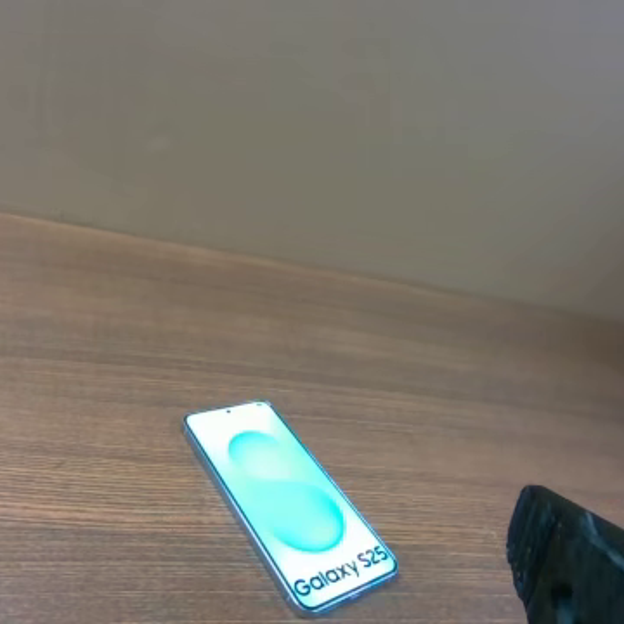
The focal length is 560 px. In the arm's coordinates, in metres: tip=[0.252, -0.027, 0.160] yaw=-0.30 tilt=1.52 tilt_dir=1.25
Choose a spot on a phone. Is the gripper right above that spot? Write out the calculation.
Phone: at (325, 553)
Going straight down, the gripper lands: below the picture
Offset right in the picture ≈ 0.089 m
Offset up in the picture ≈ 0.138 m
Picture right, in the arm's axes = (cos(yaw), sin(yaw)) = (cos(-0.30), sin(-0.30)) = (0.955, -0.296)
Picture up, in the arm's axes = (-sin(yaw), cos(yaw)) = (0.296, 0.955)
Move = offset right × picture right + offset up × picture up = 0.089 × (0.955, -0.296) + 0.138 × (0.296, 0.955) = (0.126, 0.105) m
Goal = tip + move = (0.252, -0.027) + (0.126, 0.105) = (0.378, 0.078) m
Length of the move = √(0.126² + 0.105²) = 0.164 m
Lined up (within 0.02 m)? 0.164 ≥ 0.02, so no
